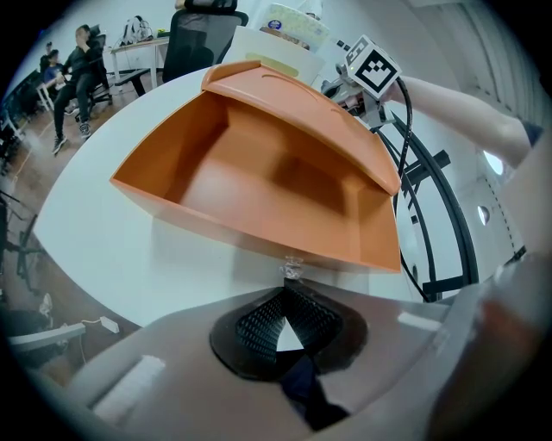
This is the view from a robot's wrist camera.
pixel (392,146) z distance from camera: 102.0 centimetres
